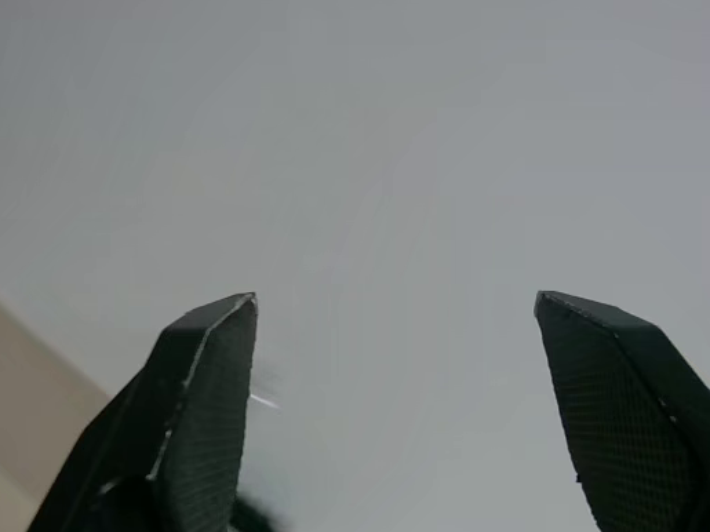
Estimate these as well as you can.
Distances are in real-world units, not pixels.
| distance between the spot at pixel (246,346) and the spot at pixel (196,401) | 26 mm |
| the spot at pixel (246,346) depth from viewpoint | 94 mm |
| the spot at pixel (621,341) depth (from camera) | 75 mm |
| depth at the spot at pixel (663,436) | 63 mm |
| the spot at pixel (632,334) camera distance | 76 mm |
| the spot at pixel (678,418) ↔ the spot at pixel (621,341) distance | 15 mm |
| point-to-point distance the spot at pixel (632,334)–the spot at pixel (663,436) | 17 mm |
